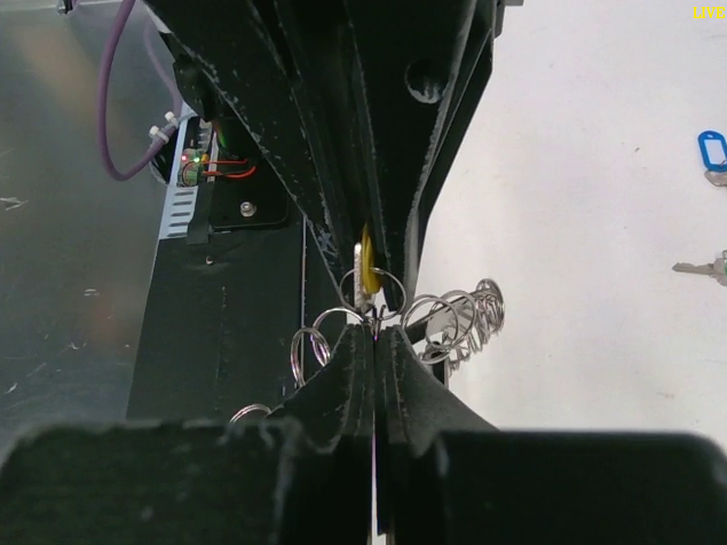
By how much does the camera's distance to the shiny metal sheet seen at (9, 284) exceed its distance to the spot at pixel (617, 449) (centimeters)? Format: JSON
{"result_cm": 39.9}

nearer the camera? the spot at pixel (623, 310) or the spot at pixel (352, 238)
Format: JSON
{"result": "spot at pixel (352, 238)"}

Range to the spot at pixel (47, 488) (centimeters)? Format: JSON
{"result_cm": 3.1}

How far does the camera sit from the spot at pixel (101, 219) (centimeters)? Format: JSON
{"result_cm": 45.7}

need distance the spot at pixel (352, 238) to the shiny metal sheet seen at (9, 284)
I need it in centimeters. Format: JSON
{"result_cm": 42.6}

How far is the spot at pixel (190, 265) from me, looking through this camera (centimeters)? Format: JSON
{"result_cm": 42.3}

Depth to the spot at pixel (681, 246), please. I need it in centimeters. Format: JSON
{"result_cm": 39.5}

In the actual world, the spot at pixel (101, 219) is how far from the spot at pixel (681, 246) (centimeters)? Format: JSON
{"result_cm": 50.5}

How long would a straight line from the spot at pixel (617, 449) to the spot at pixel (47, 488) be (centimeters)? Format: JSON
{"result_cm": 3.6}

